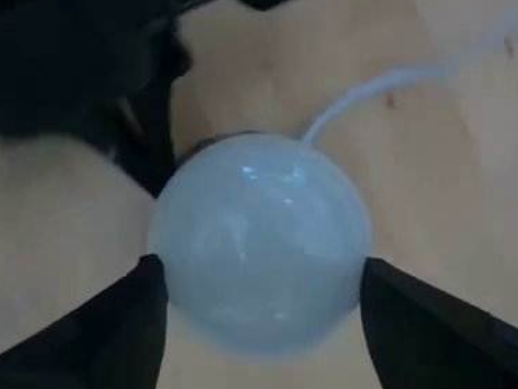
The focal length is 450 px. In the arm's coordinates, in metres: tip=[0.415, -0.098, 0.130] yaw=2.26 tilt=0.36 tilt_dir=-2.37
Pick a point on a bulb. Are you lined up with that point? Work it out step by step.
Bulb: pixel (260, 239)
Going straight down, the gripper lands at: (263, 270)
Gap right in the picture: about -0.001 m
Gap up in the picture: about 0.008 m
Picture right, in the arm's axes = (cos(yaw), sin(yaw)) = (cos(2.26), sin(2.26)) = (-0.636, 0.772)
Picture up, in the arm's axes = (-sin(yaw), cos(yaw)) = (-0.772, -0.636)
Move = gap right * picture right + gap up * picture up = -0.001 * (-0.636, 0.772) + 0.008 * (-0.772, -0.636) = (-0.006, -0.006) m
Goal = tip + move = (0.415, -0.098) + (-0.006, -0.006) = (0.409, -0.104) m
Distance to move = sqrt((-0.006)^2 + (-0.006)^2) = 0.008 m
Lined up (within 0.02 m)? 0.008 < 0.02, so yes
